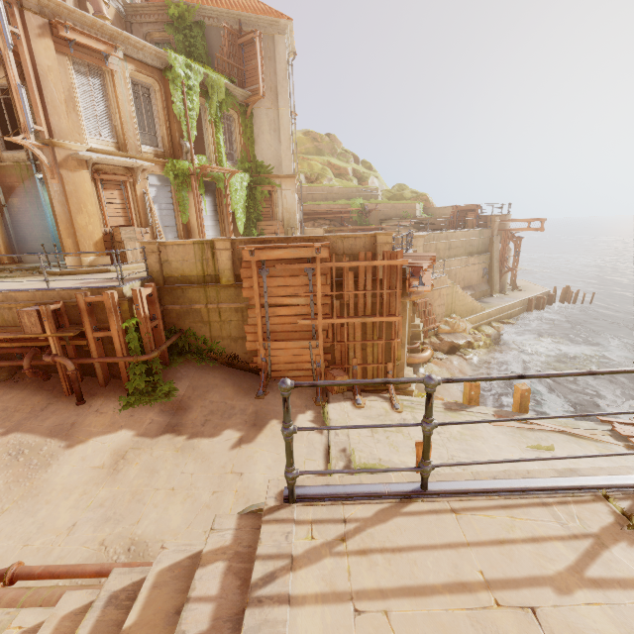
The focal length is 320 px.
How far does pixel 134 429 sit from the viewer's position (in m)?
8.12

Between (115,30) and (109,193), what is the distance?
6.14 m

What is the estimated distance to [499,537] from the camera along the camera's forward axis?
2.14 metres

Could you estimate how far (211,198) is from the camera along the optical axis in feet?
59.8

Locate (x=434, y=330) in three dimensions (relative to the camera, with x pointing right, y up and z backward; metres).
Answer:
(7.53, -0.86, -20.33)

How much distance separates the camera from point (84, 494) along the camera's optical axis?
642 cm

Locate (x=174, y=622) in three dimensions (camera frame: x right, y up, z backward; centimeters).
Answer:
(-95, -204, -212)

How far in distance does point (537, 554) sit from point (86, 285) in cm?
1119

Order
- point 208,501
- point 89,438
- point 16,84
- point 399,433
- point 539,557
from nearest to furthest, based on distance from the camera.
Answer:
point 539,557 → point 208,501 → point 89,438 → point 399,433 → point 16,84

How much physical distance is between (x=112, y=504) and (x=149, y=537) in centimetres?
124

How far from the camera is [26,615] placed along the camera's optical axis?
2.81 meters

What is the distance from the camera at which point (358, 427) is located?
2338 mm

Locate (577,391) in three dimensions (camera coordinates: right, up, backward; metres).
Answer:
(13.62, -3.92, -16.61)

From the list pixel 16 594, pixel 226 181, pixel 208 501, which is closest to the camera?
pixel 16 594

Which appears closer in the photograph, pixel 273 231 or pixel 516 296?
pixel 273 231

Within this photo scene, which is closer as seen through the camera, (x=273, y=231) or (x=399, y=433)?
(x=399, y=433)

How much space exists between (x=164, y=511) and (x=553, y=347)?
25.0m

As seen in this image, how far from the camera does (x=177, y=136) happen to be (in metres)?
15.4

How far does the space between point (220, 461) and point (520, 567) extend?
6.76m

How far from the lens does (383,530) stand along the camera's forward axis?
7.29 ft

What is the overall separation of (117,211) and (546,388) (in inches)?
897

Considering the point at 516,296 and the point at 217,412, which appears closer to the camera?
the point at 217,412

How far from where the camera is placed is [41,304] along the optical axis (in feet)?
28.8
